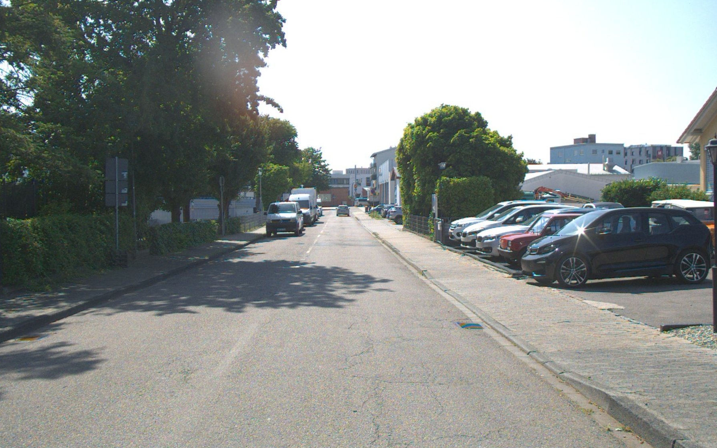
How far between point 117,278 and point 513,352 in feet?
36.8

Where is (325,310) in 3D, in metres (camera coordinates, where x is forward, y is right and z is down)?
(10.31, -0.52, 1.33)

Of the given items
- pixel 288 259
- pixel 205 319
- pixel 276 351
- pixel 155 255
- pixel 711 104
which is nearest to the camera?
pixel 276 351

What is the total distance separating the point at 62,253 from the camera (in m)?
14.7

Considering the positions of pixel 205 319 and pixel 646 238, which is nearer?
pixel 205 319

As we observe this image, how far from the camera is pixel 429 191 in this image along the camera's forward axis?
3183 cm

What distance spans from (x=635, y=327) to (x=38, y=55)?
11795mm

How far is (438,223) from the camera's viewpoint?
92.7 ft

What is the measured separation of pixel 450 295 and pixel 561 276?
2.62 m

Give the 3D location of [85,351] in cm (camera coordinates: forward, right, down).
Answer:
(762, -321, 142)

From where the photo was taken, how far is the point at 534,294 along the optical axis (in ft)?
39.2

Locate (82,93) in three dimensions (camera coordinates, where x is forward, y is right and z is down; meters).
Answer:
(22.22, -9.51, -4.28)

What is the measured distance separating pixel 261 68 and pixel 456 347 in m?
16.6

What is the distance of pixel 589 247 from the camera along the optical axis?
523 inches

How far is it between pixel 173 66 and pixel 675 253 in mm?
14820

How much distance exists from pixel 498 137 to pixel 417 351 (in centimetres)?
2694

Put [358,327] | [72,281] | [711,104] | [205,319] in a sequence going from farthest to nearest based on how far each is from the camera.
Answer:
[711,104] > [72,281] > [205,319] > [358,327]

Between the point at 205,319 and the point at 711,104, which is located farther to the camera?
the point at 711,104

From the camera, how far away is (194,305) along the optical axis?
11129 mm

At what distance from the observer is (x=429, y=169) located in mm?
30928

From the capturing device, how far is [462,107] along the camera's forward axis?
31530mm

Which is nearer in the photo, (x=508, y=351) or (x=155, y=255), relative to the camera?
(x=508, y=351)

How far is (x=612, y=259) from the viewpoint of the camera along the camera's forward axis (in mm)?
13384
